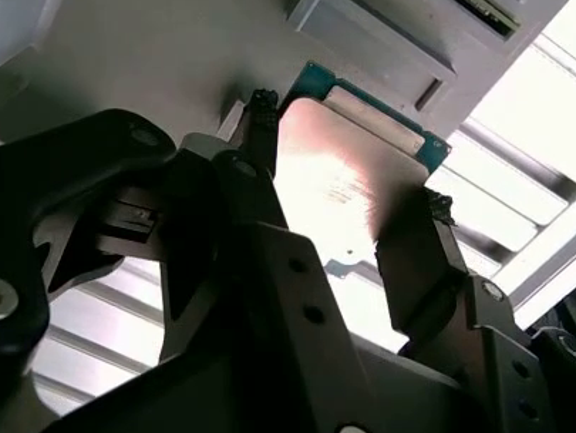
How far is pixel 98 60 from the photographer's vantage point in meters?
0.200

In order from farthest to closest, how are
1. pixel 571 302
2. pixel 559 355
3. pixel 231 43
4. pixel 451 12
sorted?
pixel 571 302 > pixel 231 43 > pixel 451 12 > pixel 559 355

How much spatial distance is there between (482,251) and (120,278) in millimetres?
167

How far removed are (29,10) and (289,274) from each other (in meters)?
0.142

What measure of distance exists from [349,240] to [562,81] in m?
0.110

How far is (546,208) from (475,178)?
0.035 metres

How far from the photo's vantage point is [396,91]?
0.191 meters

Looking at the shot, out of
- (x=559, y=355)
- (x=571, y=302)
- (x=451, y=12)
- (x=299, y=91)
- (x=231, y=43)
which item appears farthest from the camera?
(x=571, y=302)

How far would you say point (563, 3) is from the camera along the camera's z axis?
0.596 ft

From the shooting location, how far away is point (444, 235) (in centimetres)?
13.6

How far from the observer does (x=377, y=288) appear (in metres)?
0.263

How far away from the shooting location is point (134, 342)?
0.950 ft

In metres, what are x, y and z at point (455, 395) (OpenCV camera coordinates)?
(0.026, 0.028, 0.088)

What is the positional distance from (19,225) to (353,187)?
9.0 centimetres

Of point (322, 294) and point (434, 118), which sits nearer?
point (322, 294)

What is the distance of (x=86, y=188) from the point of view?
9.2 centimetres

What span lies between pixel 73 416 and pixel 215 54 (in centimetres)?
15.6

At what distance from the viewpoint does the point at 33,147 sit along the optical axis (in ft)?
0.301

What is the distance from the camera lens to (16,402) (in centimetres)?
6.6

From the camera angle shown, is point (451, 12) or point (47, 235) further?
point (451, 12)

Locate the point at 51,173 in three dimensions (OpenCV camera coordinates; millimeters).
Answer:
(-37, -7, 89)

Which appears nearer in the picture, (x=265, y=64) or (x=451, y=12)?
(x=451, y=12)

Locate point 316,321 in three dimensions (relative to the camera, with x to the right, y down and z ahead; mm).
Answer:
(4, 15, 81)
